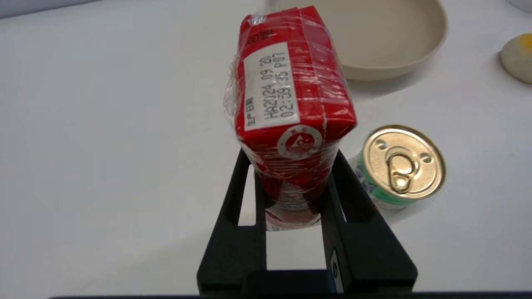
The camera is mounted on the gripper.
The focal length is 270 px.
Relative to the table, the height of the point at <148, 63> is 0 millimeters.
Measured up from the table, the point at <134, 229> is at 0 millimeters.
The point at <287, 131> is 168 millimeters above the table.
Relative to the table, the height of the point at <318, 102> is 172 millimeters.
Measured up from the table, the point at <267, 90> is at 170 millimeters.
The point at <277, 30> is 171 millimeters above the table.
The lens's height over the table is 220 millimeters.
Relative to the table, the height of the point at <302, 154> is 160 millimeters.
